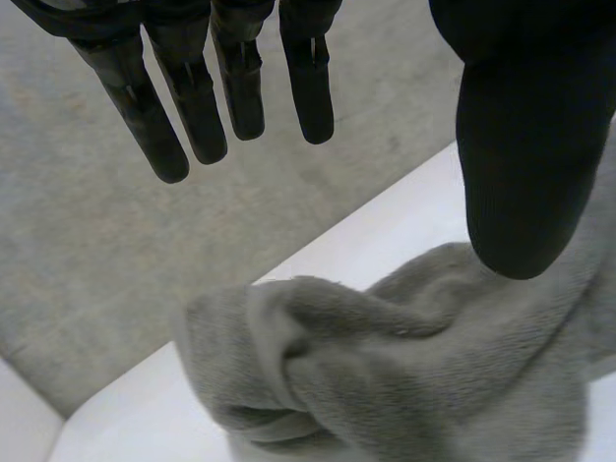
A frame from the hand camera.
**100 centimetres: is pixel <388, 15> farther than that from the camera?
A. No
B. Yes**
A

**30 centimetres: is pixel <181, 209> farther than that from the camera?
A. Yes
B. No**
A

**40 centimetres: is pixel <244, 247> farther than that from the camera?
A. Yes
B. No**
A

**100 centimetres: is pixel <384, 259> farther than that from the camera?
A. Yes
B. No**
B

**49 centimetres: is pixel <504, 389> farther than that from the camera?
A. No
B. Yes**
A

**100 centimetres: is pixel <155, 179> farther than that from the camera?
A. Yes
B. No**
B

